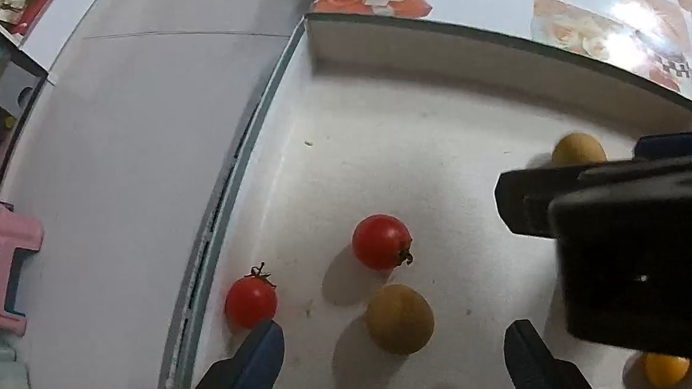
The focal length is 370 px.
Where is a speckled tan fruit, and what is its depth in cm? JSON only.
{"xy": [579, 147], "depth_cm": 14.0}
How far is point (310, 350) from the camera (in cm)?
14.5
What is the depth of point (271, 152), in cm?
15.8
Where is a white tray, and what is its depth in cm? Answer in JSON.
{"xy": [351, 136], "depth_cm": 17.1}
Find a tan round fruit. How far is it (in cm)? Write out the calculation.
Position in the image: (397, 314)
Edges: (370, 301), (429, 340)
Size in the image = √((429 - 370)² + (340 - 301)²) = 71 px
Real size ≈ 2.5 cm
Distance = focal length × real size / size in the image = 370 × 2.5 / 71 = 13.0 cm
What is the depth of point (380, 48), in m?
0.168
